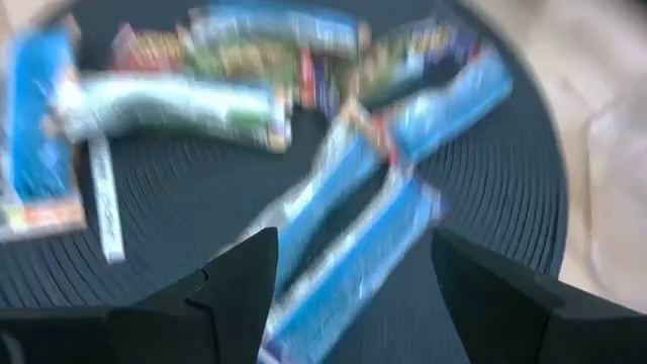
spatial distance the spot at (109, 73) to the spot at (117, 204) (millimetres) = 90
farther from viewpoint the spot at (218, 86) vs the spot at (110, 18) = spot at (110, 18)
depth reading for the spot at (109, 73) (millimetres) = 211
